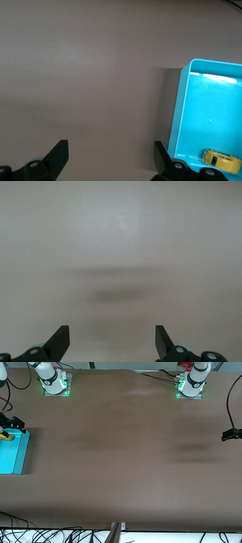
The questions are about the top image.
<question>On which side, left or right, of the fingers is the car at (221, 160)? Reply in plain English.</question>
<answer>Compared with the jaws, the car at (221, 160) is off to the right.</answer>
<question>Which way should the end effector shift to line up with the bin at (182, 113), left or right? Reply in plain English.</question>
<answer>With the gripper as reference, the bin at (182, 113) sits to the right.</answer>
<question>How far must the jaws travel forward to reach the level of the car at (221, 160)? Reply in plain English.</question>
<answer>The approach-axis offset between the TCP and the car at (221, 160) is 9.3 inches.</answer>
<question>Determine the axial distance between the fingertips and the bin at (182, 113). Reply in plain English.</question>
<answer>Looking down the gripper's axis, the fingertips are behind the bin at (182, 113) by 8.0 inches.</answer>
